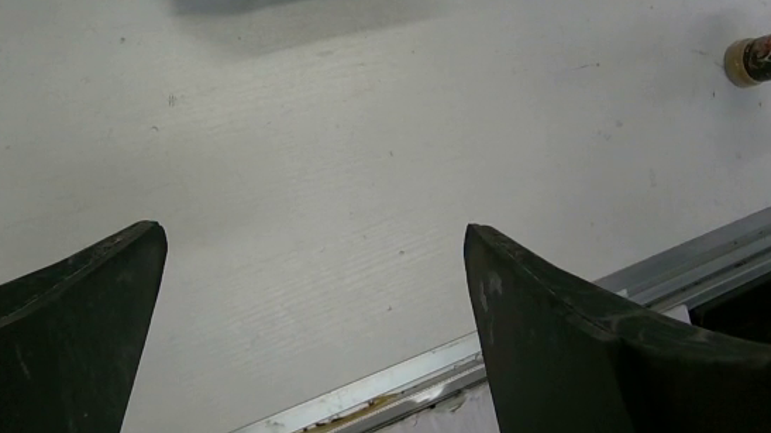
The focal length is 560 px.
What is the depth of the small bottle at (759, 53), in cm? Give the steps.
Actual span ≈ 3.4 cm
Endpoints: (756, 38), (765, 79)
Span in pixels = √((765 - 756)² + (79 - 38)²) = 42 px
Distance from the camera = focal length × actual span / span in pixels = 560 × 3.4 / 42 = 45.3 cm
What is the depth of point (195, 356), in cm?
33.0
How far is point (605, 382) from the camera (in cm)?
7.3
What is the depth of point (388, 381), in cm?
36.4
